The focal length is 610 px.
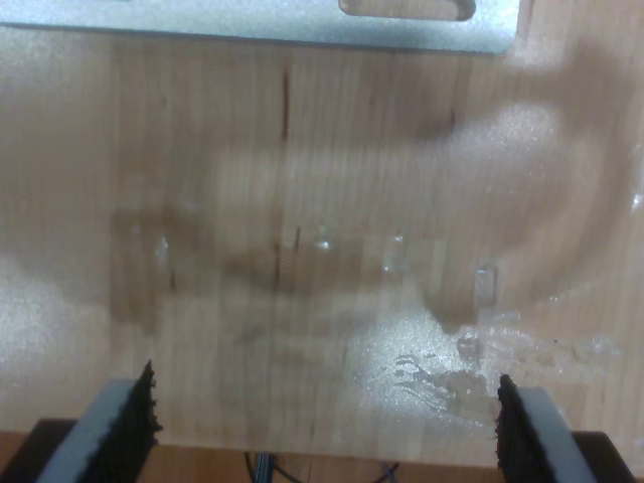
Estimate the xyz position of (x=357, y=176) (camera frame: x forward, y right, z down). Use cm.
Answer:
(15.4, 0.7, -1.6)

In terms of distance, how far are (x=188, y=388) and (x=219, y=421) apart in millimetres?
13

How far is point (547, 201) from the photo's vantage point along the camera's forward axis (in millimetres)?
156

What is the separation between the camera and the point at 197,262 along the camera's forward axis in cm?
16.0

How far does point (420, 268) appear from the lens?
161 millimetres

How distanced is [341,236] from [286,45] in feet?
0.160

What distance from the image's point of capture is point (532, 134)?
0.494 ft

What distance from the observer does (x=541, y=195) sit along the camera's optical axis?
15.5cm

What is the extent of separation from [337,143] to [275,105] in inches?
0.70

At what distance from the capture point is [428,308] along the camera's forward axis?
16.4cm

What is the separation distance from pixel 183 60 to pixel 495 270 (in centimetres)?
9.4

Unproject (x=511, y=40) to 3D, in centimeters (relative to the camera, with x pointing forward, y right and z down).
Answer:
(14.0, 4.1, -4.5)

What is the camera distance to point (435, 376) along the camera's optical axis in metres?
0.170

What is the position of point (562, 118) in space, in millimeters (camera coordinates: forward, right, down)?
(149, 57, -29)

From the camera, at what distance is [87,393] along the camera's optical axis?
0.170 meters

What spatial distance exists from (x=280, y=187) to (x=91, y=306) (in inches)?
2.36

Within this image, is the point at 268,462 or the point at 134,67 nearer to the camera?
the point at 134,67

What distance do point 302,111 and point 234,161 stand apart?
0.82 inches

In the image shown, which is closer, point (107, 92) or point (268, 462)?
point (107, 92)

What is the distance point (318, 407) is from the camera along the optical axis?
173 mm

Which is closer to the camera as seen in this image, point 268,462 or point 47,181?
point 47,181
